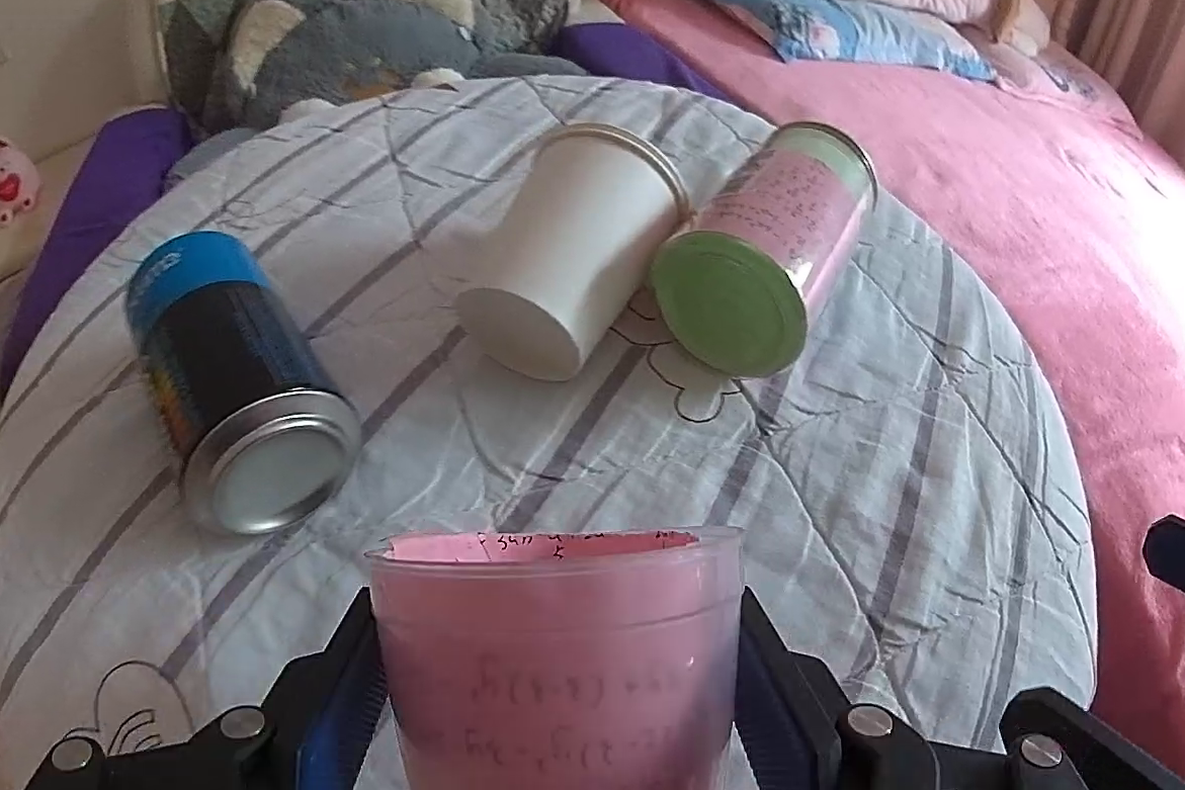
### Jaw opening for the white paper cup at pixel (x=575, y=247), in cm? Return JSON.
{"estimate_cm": 6.0}

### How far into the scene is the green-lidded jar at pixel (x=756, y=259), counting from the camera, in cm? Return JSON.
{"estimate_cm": 20.4}

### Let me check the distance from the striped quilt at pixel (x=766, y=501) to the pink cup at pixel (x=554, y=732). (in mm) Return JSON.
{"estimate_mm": 161}

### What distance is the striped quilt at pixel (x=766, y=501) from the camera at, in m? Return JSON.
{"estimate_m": 0.219}

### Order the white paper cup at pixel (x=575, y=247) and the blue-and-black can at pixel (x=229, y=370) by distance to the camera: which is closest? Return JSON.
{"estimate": "blue-and-black can"}

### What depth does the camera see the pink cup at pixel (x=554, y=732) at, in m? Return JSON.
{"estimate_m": 0.079}

